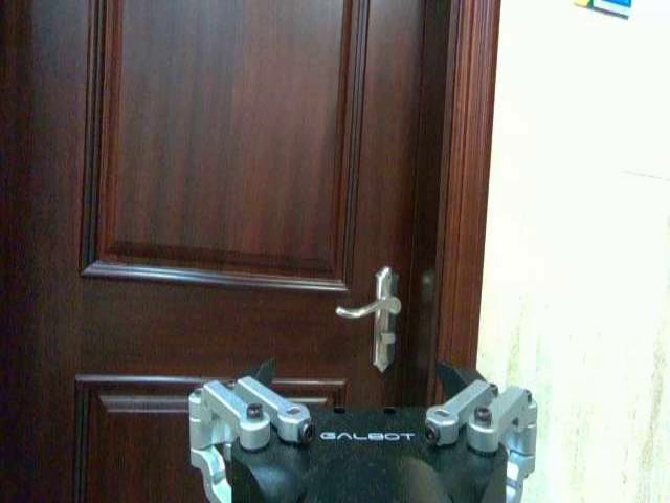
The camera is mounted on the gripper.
Seen from the camera, of the spot at (437,453) and the spot at (262,38) the further one is the spot at (262,38).
The spot at (124,351) sits 556 millimeters from the camera.
Along the camera's viewing axis, the spot at (325,81) is 610 millimeters out.
